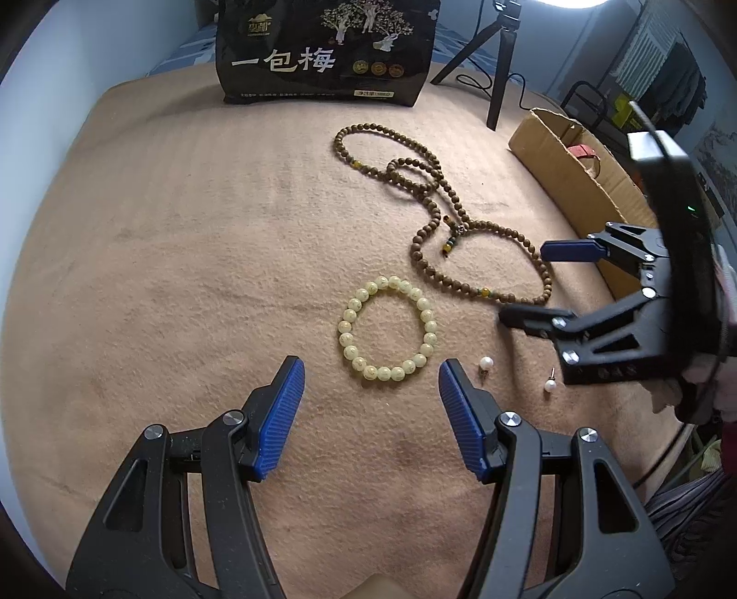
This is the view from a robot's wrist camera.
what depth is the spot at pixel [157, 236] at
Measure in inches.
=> 6.2
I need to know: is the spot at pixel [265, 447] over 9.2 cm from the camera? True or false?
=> false
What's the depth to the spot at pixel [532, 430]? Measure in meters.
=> 0.067
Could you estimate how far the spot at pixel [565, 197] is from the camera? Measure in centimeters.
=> 23.9
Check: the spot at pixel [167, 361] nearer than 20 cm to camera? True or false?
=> true
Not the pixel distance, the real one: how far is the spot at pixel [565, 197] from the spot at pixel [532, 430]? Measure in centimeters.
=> 27.5
